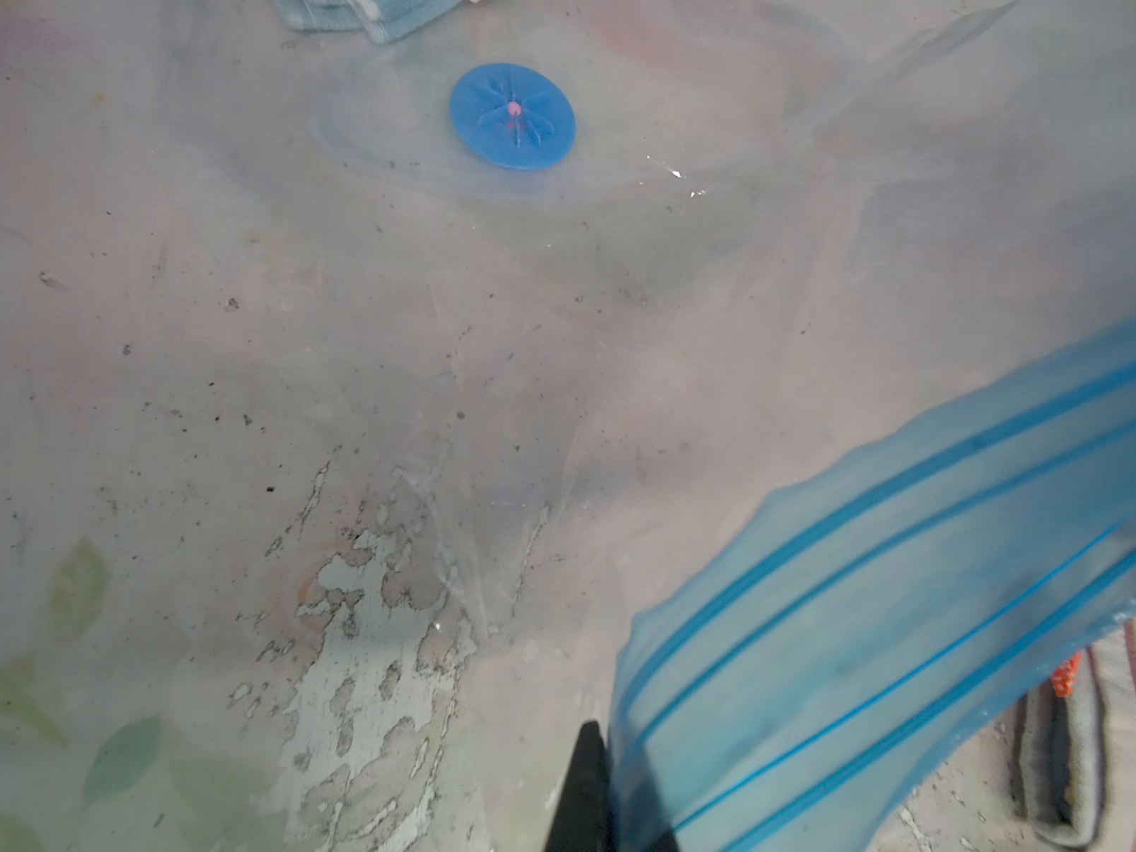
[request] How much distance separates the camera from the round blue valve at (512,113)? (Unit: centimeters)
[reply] 21.4 centimeters
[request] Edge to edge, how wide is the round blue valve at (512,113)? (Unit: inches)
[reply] 2.2 inches
